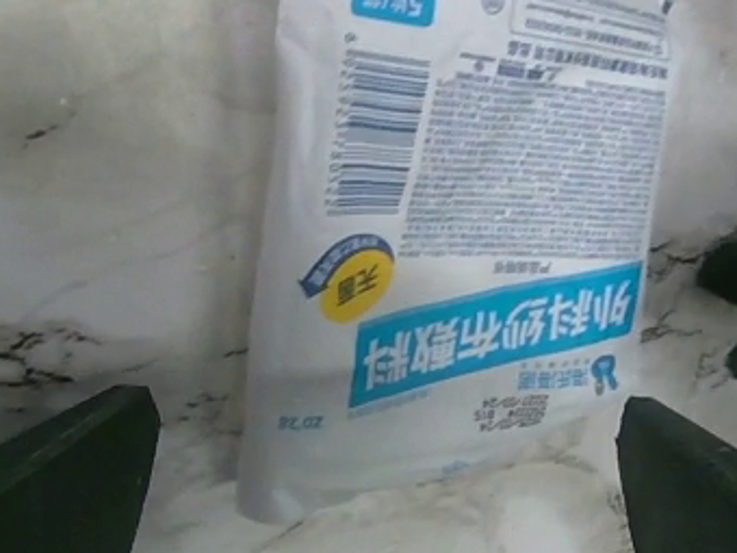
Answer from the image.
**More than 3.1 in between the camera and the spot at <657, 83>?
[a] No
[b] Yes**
b

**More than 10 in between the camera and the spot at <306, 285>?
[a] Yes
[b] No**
b

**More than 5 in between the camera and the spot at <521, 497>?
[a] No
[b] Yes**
b

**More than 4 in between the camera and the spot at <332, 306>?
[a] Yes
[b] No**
a

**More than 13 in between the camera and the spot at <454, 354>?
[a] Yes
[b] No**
b

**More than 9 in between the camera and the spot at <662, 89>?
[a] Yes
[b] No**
b

